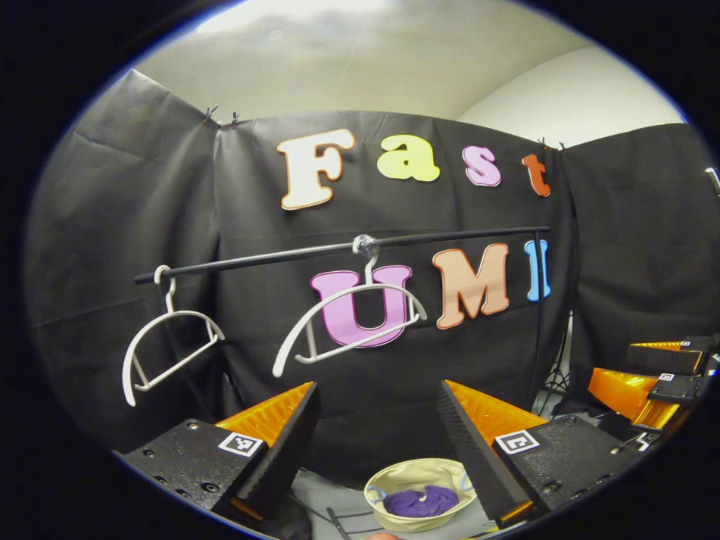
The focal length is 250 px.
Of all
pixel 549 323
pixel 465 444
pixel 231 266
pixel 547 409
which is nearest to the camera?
pixel 465 444

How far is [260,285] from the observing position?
68.2 centimetres

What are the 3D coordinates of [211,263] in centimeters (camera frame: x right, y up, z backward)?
(-23.1, 1.2, -32.6)

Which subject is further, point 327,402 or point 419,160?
point 419,160

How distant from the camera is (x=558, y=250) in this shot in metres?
0.699

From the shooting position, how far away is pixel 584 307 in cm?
62.4

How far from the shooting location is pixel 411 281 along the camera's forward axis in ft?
2.451

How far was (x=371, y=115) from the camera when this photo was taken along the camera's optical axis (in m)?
0.774

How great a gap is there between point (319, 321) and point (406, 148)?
752 millimetres

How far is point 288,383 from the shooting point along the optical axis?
666 mm

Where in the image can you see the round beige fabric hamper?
(400, 476)

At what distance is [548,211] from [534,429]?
100.5 centimetres

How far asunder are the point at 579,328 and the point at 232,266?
1137mm

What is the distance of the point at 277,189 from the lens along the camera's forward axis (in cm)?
72.6

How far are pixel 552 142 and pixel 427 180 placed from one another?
31.67 inches

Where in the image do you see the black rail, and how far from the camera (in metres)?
(319, 251), 0.366 metres

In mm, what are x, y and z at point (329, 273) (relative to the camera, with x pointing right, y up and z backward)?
(-92, -13, -725)

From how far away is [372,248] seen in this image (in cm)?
38.7

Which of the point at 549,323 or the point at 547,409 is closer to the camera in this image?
the point at 549,323
